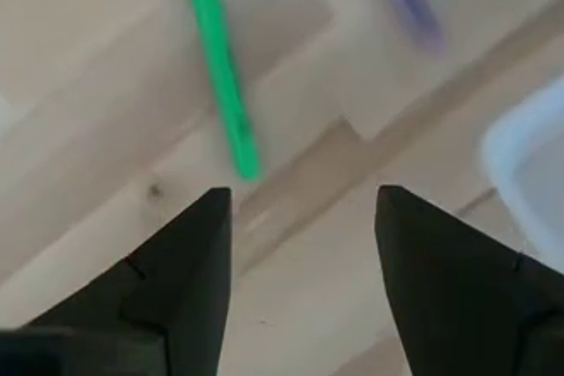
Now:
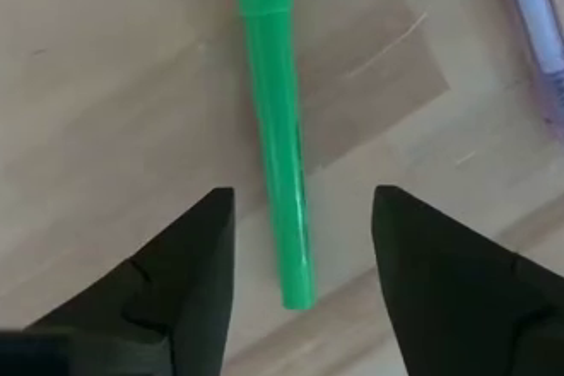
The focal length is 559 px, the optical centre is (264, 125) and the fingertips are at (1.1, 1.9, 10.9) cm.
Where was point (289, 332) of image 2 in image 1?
[247, 206]
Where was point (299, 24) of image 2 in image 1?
out of view
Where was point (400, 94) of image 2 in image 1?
[302, 24]
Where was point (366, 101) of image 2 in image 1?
[279, 30]
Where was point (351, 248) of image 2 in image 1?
[287, 136]
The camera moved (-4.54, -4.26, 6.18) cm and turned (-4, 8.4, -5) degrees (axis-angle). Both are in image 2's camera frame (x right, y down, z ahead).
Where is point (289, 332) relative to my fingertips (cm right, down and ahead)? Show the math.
In image 1: (247, 206)
Lens distortion: small
Corrected for the turn = (247, 206) rotated by (4, -8.4, 5) degrees = (159, 162)
Shift in y = 162 - 332 = -170 px
Pixels from centre = 162 - 125 = 37 px
Depth = (focal length × move down - pixels from centre × move ahead) / shift = (559 × (-4.26) - 37 × 6.18) / (-170) = (-2381.34 - 228.66) / (-170) = -2610 / (-170) = 15.4 cm
Right of the camera = (x - centre x) × depth / focal length = (289 - 264) × 15.4 / 559 = 0.7 cm
Down from the camera = (y - centre y) × depth / focal length = (332 - 125) × 15.4 / 559 = 5.7 cm
Offset = (right, down, depth) - fingertips = (0.7, 5.7, 15.4) - (1.1, 1.9, 10.9) = (-0.4, 3.8, 4.5) cm
Between the fingers? no
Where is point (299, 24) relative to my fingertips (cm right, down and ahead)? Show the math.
In image 1: out of view, so can't triangulate
Depth by eye ≈ 12.8 cm
Right of the camera = (x - centre x) × depth / focal length = (299 - 264) × 12.8 / 559 = 0.8 cm
Down from the camera = (y - centre y) × depth / focal length = (24 - 125) × 12.8 / 559 = -2.3 cm
Offset = (right, down, depth) - fingertips = (0.8, -2.3, 12.8) - (1.1, 1.9, 10.9) = (-0.3, -4.2, 1.9) cm
Between the fingers? no
